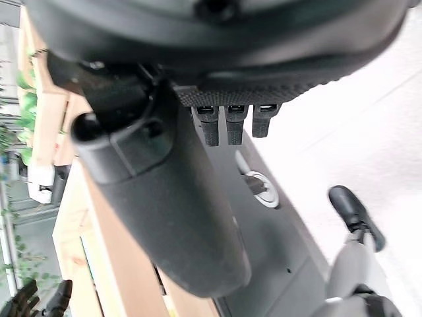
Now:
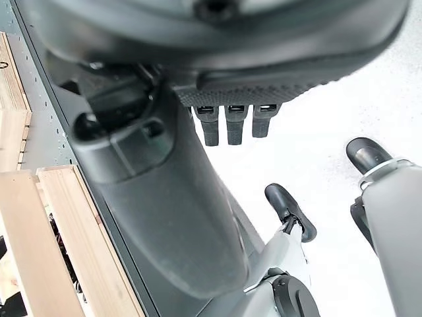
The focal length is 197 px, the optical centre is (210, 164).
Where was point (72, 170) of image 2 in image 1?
hidden
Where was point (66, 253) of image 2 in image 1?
hidden
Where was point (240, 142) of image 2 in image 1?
on the gripper
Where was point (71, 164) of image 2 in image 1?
hidden
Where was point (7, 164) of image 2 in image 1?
hidden
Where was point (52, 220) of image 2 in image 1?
hidden
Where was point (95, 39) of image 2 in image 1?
on the gripper
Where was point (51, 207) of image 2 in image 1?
hidden
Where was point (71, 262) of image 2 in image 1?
hidden
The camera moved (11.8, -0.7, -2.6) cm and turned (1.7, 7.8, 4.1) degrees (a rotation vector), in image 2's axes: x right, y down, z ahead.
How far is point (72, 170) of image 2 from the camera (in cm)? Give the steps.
Match in image 1: hidden, so can't triangulate
Depth ≈ 45.6 cm
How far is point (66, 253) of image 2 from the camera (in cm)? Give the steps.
Match in image 1: hidden, so can't triangulate
Depth ≈ 36.2 cm
